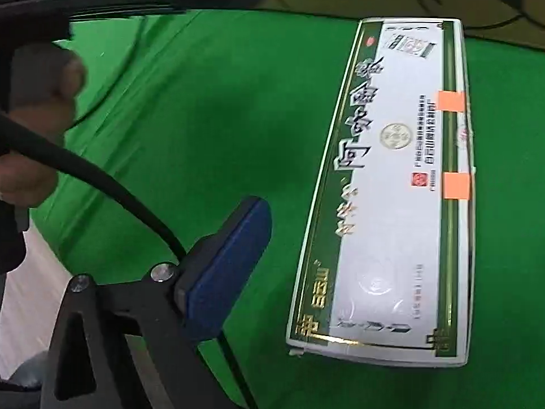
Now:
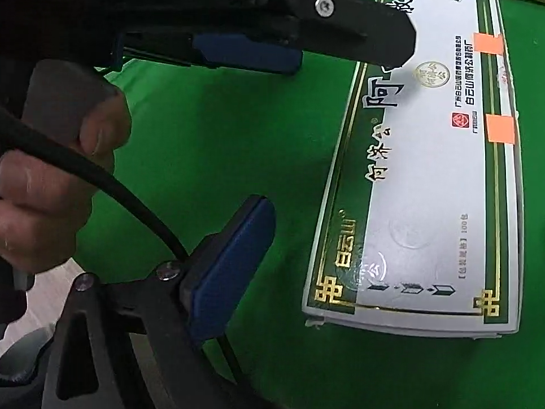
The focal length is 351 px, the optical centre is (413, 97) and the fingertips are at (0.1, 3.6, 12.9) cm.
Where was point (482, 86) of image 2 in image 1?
[442, 144]
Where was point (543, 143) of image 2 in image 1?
[502, 189]
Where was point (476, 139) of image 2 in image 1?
[433, 197]
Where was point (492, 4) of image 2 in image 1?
[457, 58]
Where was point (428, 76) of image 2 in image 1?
[392, 138]
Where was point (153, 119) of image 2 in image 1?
[152, 159]
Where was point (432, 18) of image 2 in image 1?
[400, 78]
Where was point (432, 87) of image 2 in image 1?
[395, 148]
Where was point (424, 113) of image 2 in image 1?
[388, 174]
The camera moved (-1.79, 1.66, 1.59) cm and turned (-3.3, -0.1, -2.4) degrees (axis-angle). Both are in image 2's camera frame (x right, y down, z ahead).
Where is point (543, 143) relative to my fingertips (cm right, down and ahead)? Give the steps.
Same point in image 1: (502, 189)
Lens distortion: small
Corrected for the turn = (502, 189) rotated by (3.3, 0.1, 2.4) degrees = (498, 171)
Shift in x = 498 − 543 = -45 px
Pixels from centre = 498 − 413 = 85 px
Depth = (focal length × move right − pixels from centre × move ahead) / shift = (351 × (-1.79) − 85 × 1.59) / (-45) = (-628.29 − 135.15) / (-45) = -763.44 / (-45) = 17.0 cm
Right of the camera ≈ 6.6 cm
Down from the camera ≈ 2.4 cm
From the fingertips = (right, down, depth) − fingertips = (6.6, 2.4, 17.0) − (0.1, 3.6, 12.9) = (6.5, -1.2, 4.1) cm
Between the fingers? no
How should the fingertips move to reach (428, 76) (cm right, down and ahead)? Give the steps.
Same point in image 1: (392, 138)
Lens distortion: small
Corrected for the turn = (392, 138) rotated by (3.3, 0.1, 2.4) degrees = (391, 117)
Shift in y = 117 − 76 = 41 px
Pixels from centre = 117 − 97 = 20 px
Depth = (focal length × move down − pixels from centre × move ahead) / shift = (351 × 1.66 − 20 × 1.59) / 41 = (582.66 − 31.8) / 41 = 550.86 / 41 = 13.4 cm
Right of the camera = (x − centre x) × depth / focal length = (428 − 413) × 13.4 / 351 = 0.6 cm
Down from the camera = (y − centre y) × depth / focal length = (76 − 97) × 13.4 / 351 = -0.8 cm
From the fingertips = (right, down, depth) − fingertips = (0.6, -0.8, 13.4) − (0.1, 3.6, 12.9) = (0.5, -4.4, 0.5) cm
Between the fingers? no
